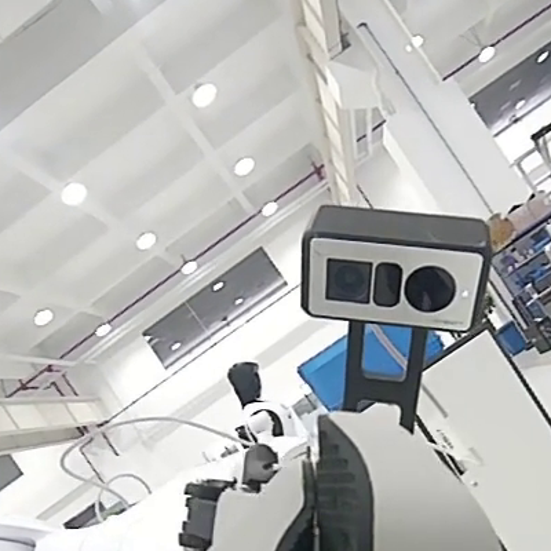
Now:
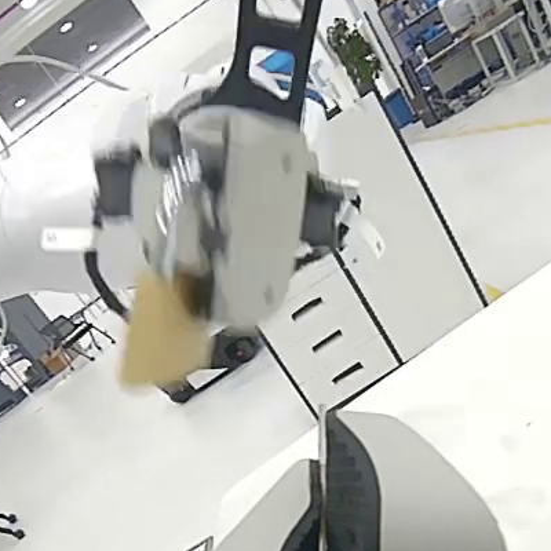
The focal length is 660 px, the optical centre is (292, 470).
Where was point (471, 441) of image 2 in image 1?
out of view
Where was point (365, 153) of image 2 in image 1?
[483, 385]
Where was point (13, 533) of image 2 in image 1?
out of view
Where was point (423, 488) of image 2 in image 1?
moved
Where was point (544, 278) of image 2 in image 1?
out of view
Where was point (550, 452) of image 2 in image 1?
out of view
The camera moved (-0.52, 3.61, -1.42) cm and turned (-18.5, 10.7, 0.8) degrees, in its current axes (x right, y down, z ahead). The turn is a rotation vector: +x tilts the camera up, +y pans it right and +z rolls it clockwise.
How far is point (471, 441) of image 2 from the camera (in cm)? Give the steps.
In image 1: out of view, so can't triangulate
Depth by eye ≈ 43.1 cm
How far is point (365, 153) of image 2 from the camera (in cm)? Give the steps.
In image 1: (483, 385)
Lens distortion: too large to triangulate
Depth by eye ≈ 249.7 cm
